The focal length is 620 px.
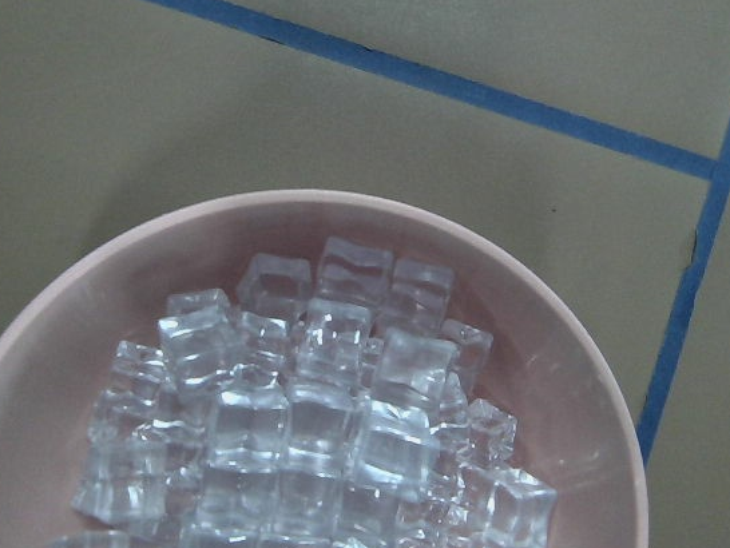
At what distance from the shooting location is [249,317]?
0.220m

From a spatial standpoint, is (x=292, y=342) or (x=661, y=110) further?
(x=661, y=110)

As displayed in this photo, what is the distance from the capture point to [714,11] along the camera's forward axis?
0.282 metres

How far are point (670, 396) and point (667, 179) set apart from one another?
99mm

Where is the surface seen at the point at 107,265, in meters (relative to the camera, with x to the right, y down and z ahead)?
(-0.070, -0.002, 0.167)

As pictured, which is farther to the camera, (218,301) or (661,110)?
(661,110)

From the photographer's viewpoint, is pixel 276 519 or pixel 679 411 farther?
pixel 679 411

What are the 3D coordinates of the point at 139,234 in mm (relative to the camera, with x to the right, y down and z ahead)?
(-60, -11, 163)

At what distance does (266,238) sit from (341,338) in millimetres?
43

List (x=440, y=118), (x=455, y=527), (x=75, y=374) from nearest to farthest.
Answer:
(x=75, y=374) → (x=455, y=527) → (x=440, y=118)

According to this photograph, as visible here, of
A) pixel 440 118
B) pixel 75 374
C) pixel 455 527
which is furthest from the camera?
pixel 440 118

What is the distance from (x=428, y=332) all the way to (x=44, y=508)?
14.4cm

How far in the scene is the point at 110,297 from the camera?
188mm

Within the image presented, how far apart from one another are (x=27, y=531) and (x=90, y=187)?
0.133 meters

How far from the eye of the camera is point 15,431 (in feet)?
0.610

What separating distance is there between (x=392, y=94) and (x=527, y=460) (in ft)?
0.522

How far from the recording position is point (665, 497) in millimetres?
292

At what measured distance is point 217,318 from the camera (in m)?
0.216

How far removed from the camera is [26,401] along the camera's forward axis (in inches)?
7.26

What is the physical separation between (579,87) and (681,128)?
0.051 metres

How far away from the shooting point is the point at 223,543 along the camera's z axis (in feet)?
0.690

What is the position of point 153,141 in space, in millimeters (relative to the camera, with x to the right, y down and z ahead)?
(-89, -56, 257)

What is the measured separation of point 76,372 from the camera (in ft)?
0.667
